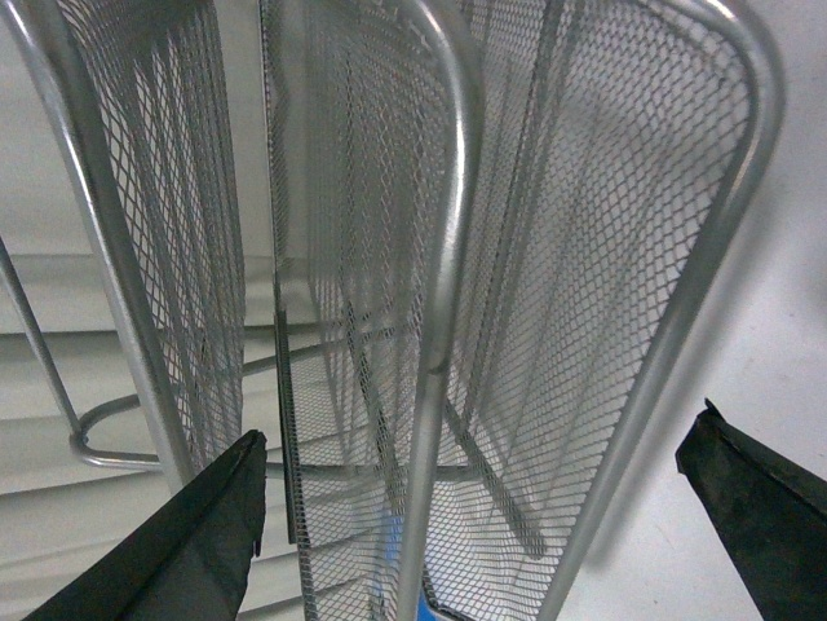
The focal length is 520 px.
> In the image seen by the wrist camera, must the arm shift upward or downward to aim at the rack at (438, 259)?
Up
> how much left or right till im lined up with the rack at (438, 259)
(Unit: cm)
Left by 0.4 cm
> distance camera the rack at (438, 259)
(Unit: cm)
About 8.6 cm
